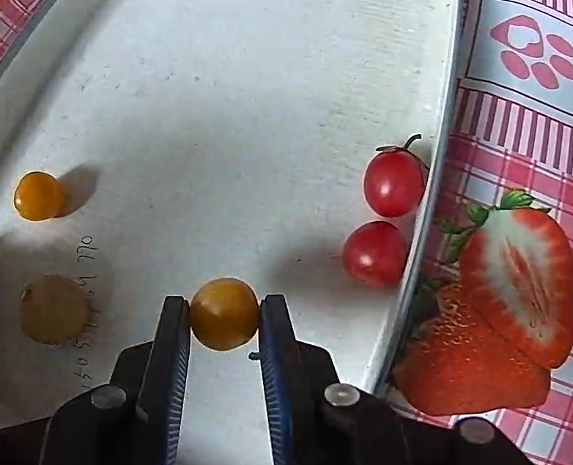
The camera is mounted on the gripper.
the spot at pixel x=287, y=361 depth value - 9.5 centimeters.
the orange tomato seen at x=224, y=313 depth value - 11.8 centimeters.
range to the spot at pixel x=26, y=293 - 14.3 centimeters.
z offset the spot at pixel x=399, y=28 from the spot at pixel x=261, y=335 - 7.9 centimeters.
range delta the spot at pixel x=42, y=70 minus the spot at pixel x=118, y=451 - 14.1 centimeters.
